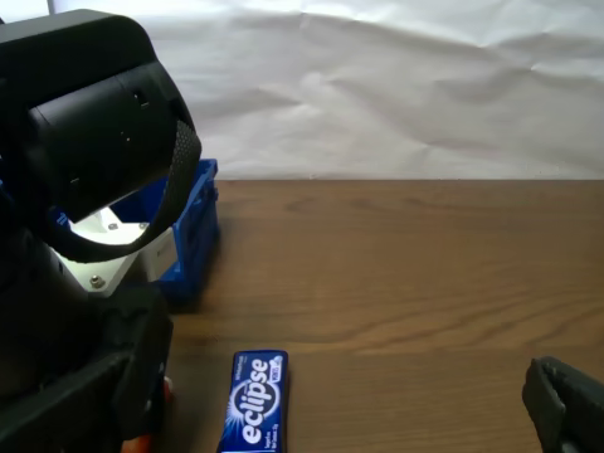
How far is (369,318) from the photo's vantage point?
14.06 inches

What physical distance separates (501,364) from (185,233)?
0.276 m

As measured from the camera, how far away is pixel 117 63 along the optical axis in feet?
0.465

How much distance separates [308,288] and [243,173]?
0.275 meters

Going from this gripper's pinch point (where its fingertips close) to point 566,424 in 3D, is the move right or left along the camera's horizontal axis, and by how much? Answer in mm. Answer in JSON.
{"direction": "right", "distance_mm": 40}

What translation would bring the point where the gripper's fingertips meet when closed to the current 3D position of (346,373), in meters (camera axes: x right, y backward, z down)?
(0.025, -0.207, 0.078)

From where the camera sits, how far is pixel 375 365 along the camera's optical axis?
0.310 m

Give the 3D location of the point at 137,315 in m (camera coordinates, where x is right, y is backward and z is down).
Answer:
(-0.077, -0.203, 0.042)

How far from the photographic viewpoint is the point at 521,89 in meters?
0.552

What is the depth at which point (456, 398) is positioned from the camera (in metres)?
0.282

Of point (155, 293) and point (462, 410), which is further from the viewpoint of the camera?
point (462, 410)

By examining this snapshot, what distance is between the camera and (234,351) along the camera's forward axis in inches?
12.95

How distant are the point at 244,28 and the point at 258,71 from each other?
2.03 inches

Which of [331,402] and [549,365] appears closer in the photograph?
[549,365]

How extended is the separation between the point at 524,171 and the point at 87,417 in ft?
2.235

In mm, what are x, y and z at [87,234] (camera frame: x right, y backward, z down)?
(-120, -242, 5)

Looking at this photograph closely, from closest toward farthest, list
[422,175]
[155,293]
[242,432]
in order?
1. [155,293]
2. [242,432]
3. [422,175]

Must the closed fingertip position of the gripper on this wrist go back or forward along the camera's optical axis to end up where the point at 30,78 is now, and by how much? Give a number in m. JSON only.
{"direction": "forward", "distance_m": 0.030}

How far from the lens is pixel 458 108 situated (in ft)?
1.858

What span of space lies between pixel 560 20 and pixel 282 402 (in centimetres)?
56.8

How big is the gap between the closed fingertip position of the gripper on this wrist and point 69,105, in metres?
0.111

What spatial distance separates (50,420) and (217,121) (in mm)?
537

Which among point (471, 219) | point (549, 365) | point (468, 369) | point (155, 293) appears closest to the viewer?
point (549, 365)

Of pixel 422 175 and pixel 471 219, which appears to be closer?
pixel 471 219

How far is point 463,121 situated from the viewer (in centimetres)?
57.6

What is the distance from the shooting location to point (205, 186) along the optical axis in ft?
1.348

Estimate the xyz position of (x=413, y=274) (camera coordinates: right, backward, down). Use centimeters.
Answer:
(11.4, -41.2, 4.9)
